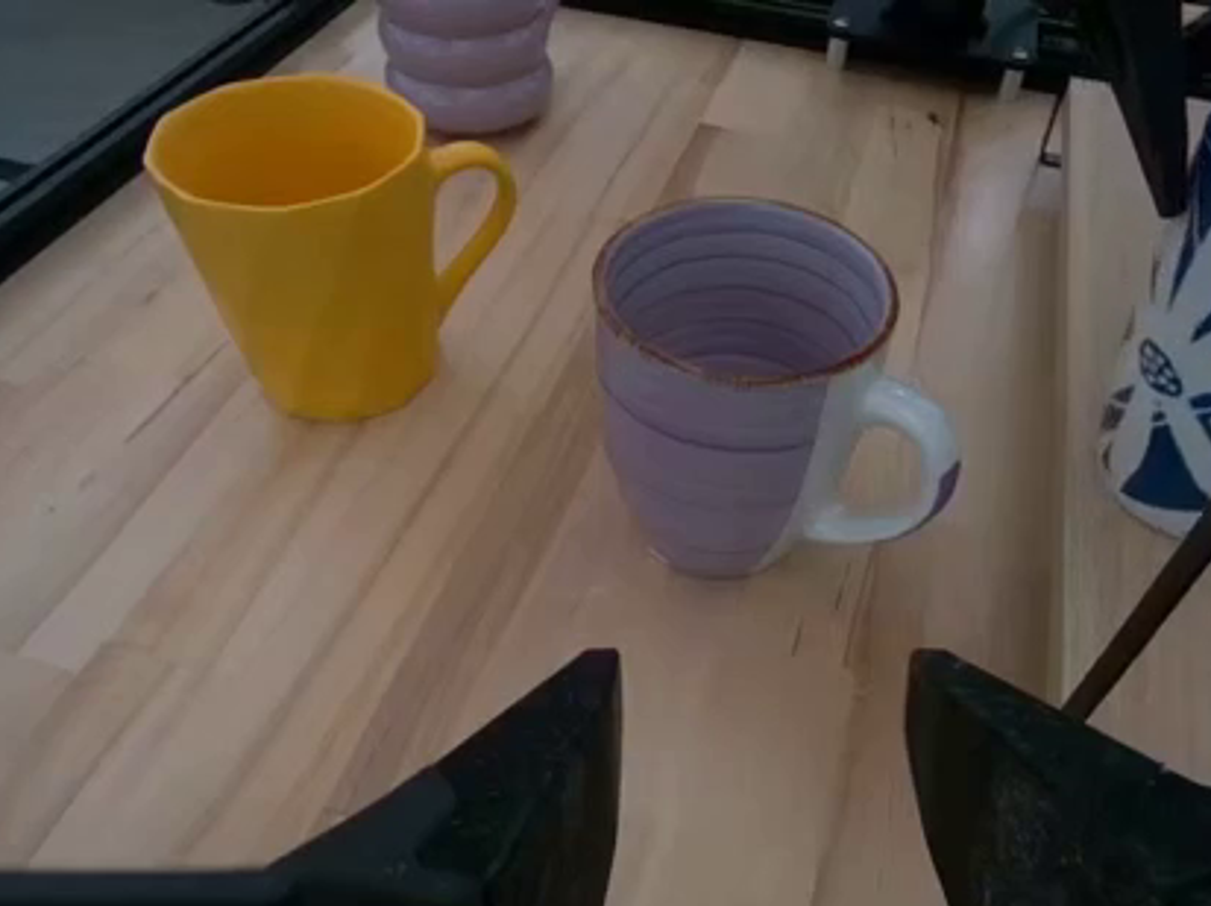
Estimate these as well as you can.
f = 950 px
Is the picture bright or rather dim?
It is rather dim, with muted lighting.

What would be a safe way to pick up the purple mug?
Gently, by its handle

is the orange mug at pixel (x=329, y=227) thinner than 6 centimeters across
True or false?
false

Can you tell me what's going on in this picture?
A dark two-fingered gripper is in front of a wooden surface holding several pieces of colourful drinkware-like ceramics, including a yellow mug and a purple one.

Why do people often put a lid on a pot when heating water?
A lid traps heat, so the water boils faster.

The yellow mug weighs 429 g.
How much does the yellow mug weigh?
429 g

